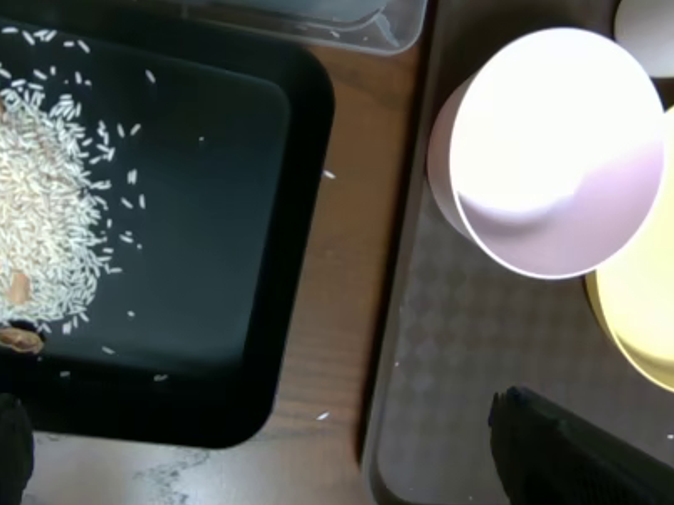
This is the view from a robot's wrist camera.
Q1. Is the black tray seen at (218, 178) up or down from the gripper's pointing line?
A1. Down

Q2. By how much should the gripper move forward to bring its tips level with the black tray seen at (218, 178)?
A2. 7.4 in

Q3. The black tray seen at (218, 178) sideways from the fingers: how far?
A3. Left by 0.8 in

